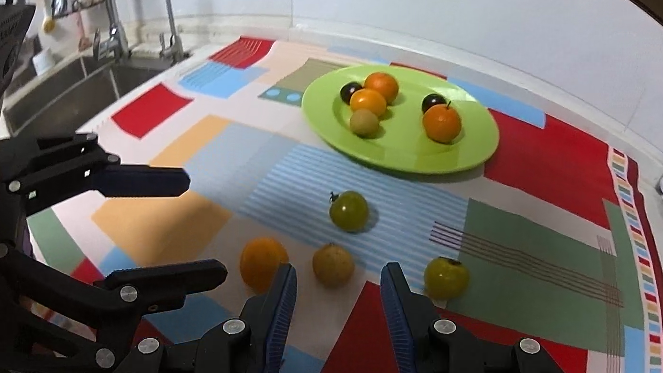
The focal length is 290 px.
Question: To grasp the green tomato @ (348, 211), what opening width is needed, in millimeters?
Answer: Approximately 27 mm.

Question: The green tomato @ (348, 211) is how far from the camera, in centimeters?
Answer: Close to 19.9 cm.

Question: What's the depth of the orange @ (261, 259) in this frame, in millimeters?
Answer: It's roughly 163 mm from the lens.

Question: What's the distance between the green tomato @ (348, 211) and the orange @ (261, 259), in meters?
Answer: 0.068 m or so.

